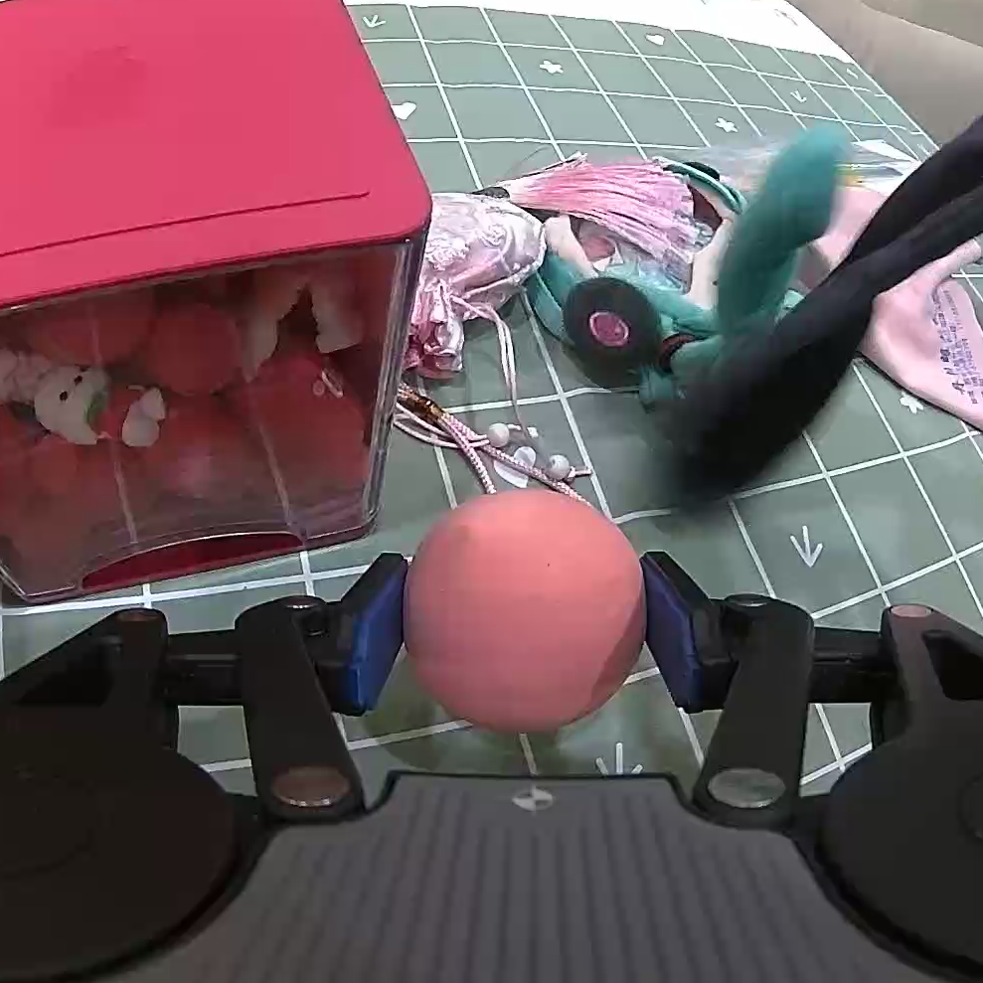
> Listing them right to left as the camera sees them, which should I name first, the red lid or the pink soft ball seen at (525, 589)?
The pink soft ball.
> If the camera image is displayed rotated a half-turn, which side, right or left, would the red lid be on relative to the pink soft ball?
Right.
